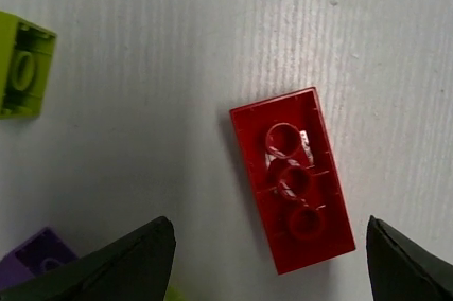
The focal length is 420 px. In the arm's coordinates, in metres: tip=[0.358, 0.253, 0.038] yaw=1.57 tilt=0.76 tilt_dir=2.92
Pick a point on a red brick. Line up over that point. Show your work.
Red brick: pixel (292, 180)
Going straight down, the gripper lands at: (267, 223)
Offset right in the picture ≈ 0.010 m
Offset up in the picture ≈ 0.016 m
Picture right, in the arm's axes = (cos(yaw), sin(yaw)) = (cos(1.57), sin(1.57)) = (0.001, 1.000)
Picture up, in the arm's axes = (-sin(yaw), cos(yaw)) = (-1.000, 0.001)
Move = offset right × picture right + offset up × picture up = 0.010 × (0.001, 1.000) + 0.016 × (-1.000, 0.001) = (-0.016, 0.010) m
Target = tip + move = (0.358, 0.253) + (-0.016, 0.010) = (0.342, 0.263) m
Distance to move = √((-0.016)² + 0.010²) = 0.019 m
Already lined up (within 0.02 m)? 0.019 < 0.02, so yes
